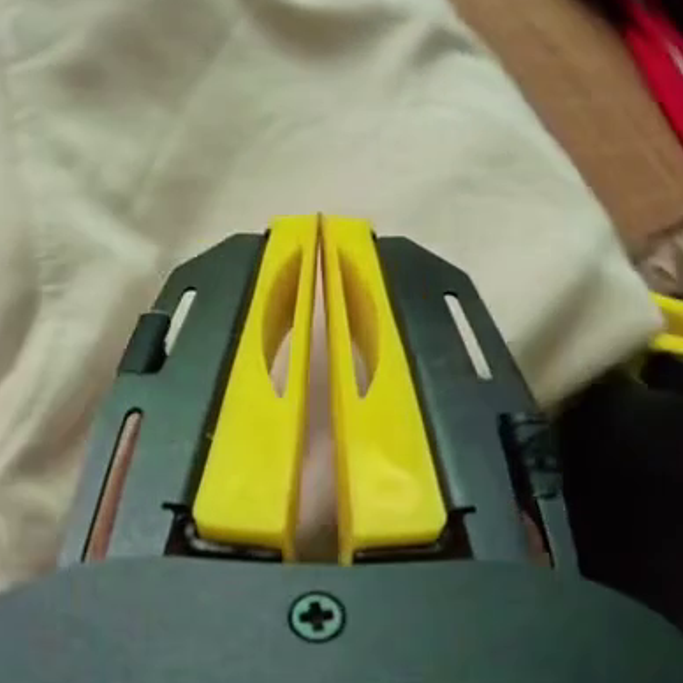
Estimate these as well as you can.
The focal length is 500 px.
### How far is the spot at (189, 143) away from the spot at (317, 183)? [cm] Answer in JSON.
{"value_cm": 8}

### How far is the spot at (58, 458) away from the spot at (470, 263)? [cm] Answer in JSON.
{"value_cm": 22}

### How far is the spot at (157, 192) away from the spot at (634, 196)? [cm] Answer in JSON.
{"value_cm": 55}

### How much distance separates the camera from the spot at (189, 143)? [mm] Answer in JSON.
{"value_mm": 239}

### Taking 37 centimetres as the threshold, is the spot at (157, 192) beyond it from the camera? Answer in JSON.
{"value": false}

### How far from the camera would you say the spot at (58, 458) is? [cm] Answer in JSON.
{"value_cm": 16}

